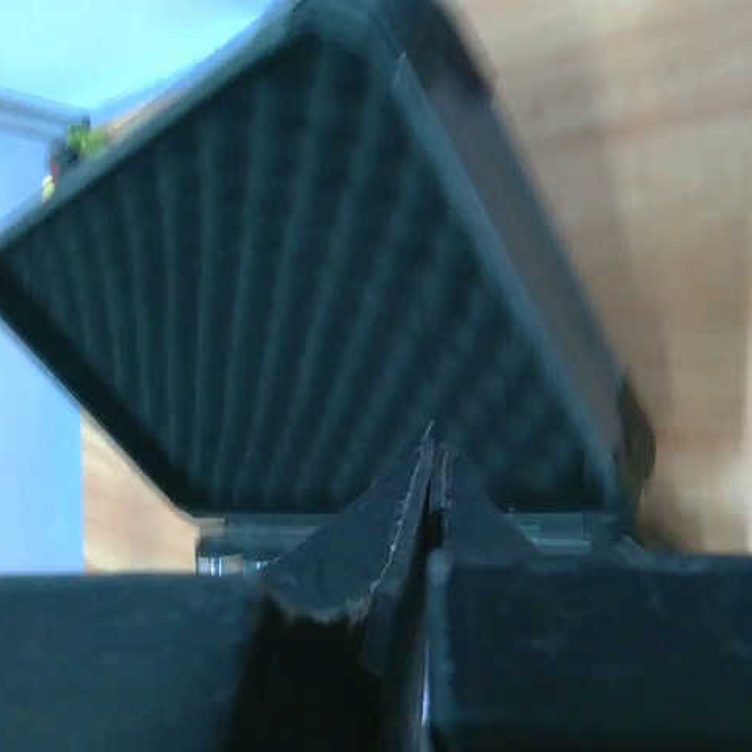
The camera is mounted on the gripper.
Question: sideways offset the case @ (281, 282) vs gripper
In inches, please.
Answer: 2.8 inches left

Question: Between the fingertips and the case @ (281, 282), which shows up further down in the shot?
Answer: The fingertips

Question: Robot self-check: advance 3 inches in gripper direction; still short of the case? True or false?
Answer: True

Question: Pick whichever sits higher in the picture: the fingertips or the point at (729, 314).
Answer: The point at (729, 314)

